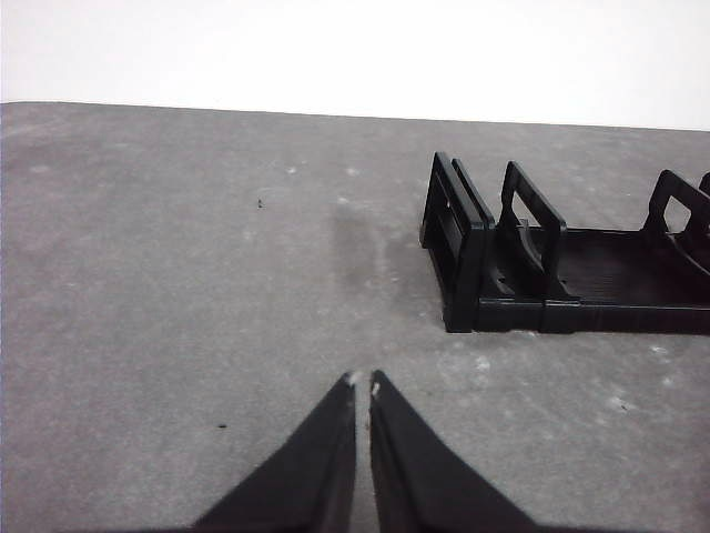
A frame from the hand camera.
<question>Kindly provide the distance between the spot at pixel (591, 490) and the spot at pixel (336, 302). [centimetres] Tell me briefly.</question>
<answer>It's about 18 cm.</answer>
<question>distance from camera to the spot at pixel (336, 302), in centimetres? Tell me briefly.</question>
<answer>Somewhere near 34 cm.</answer>
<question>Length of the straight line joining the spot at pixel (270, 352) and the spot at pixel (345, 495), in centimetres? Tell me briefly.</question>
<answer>Looks like 20 cm.</answer>
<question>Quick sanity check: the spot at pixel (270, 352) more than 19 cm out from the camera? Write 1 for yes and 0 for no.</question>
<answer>1</answer>
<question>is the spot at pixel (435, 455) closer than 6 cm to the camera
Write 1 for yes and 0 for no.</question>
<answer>0</answer>
